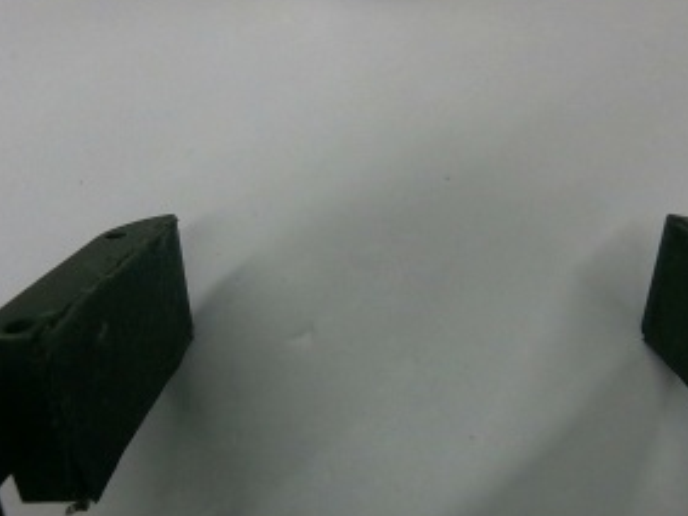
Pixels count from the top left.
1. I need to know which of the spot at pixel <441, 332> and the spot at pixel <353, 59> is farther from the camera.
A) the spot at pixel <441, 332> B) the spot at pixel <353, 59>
B
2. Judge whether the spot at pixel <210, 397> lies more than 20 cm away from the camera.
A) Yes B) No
B
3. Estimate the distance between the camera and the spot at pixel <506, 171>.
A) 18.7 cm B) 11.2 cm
B
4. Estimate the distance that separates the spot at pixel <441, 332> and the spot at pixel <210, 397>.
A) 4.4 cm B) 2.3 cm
A
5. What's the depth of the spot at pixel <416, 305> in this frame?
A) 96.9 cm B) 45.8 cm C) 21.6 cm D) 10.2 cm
D
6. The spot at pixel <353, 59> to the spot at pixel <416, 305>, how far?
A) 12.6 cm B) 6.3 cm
B
